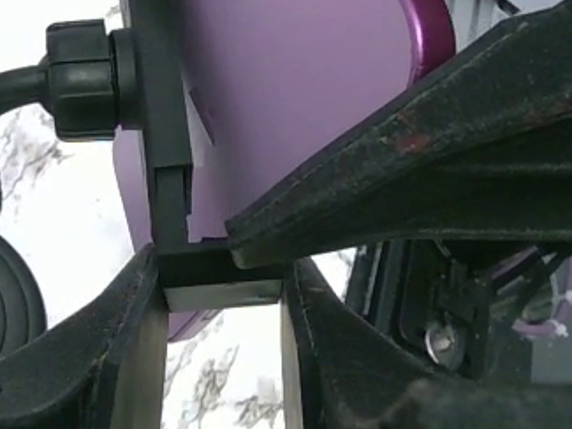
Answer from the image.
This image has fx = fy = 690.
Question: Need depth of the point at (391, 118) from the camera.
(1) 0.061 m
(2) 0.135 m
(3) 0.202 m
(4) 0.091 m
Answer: 4

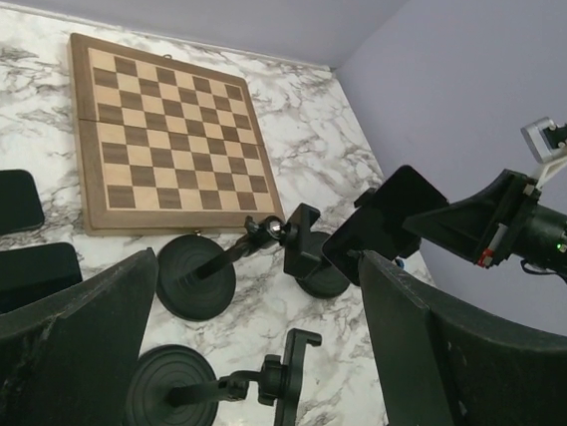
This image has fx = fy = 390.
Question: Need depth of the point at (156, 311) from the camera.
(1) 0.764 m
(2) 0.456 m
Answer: 2

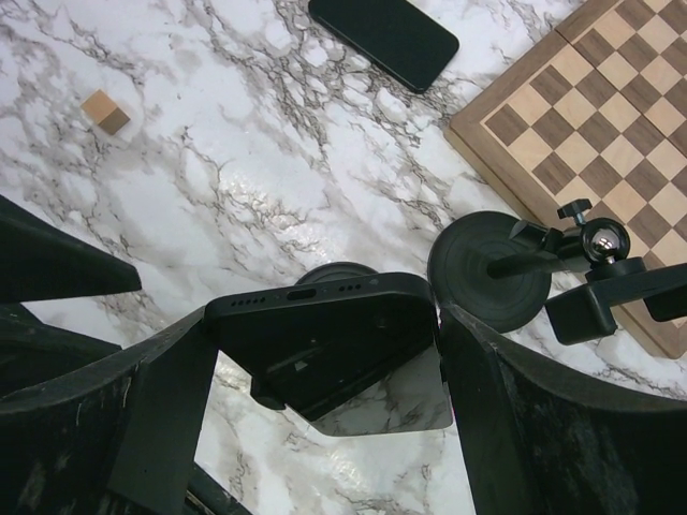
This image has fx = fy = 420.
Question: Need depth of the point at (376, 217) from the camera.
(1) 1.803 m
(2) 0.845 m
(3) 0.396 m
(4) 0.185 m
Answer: 3

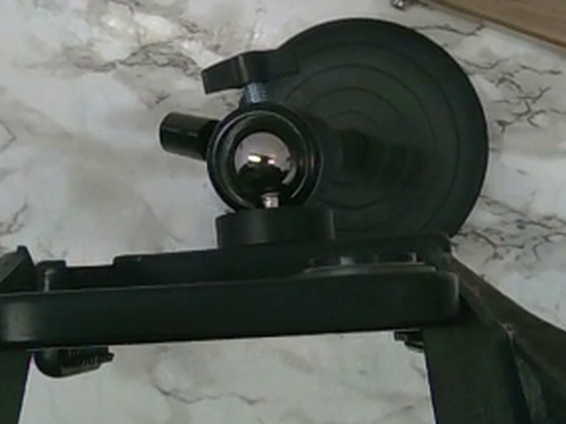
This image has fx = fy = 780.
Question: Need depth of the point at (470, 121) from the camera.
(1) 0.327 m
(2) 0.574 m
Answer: 1

